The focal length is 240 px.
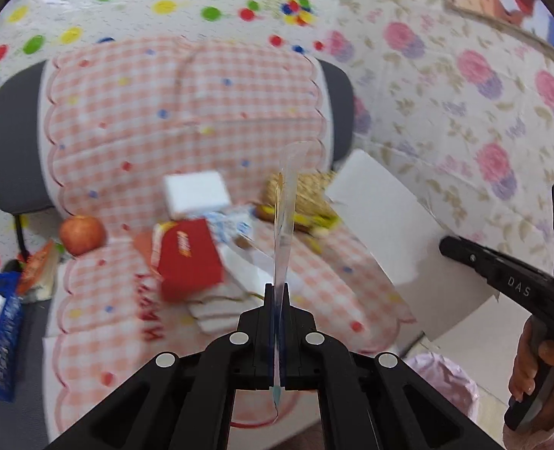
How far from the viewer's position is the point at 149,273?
0.266 meters

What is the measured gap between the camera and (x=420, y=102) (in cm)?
52.3

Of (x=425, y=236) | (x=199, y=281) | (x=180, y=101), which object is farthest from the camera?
(x=180, y=101)

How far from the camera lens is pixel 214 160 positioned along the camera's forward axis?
1.309ft

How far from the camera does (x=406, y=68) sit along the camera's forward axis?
51.1cm

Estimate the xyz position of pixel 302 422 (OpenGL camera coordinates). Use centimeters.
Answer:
(2.3, -16.9, -14.9)

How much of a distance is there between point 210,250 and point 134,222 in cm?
19.8

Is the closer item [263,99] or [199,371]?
[199,371]

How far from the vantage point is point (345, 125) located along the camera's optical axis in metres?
0.518

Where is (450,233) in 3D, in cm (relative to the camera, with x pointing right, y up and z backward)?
(15.7, -0.6, -17.2)

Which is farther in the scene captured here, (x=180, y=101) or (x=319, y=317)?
(x=180, y=101)

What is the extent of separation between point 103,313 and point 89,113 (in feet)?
0.948

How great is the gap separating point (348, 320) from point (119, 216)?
387mm

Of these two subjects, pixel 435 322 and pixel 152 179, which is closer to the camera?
pixel 435 322

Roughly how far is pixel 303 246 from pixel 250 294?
15.4 centimetres

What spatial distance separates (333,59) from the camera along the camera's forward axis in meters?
0.678

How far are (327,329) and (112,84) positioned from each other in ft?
1.473

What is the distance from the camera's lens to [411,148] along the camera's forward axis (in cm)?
59.6

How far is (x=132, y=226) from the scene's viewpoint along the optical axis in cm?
35.8

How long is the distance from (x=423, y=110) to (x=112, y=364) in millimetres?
831

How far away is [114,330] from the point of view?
0.185m

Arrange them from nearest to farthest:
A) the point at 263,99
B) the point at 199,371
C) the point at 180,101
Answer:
the point at 199,371
the point at 180,101
the point at 263,99

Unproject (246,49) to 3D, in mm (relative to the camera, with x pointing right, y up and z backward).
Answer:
(-58, 345, -365)
